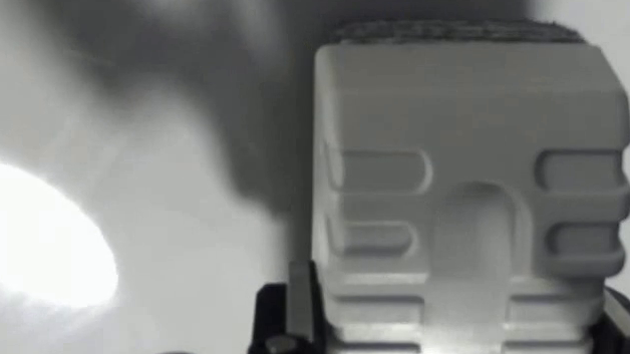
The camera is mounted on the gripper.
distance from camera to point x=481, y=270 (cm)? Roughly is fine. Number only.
14

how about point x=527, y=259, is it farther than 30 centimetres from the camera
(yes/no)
no

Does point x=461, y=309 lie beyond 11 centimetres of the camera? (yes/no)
yes

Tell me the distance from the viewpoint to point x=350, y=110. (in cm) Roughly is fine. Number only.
13

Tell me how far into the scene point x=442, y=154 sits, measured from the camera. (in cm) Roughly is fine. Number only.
13

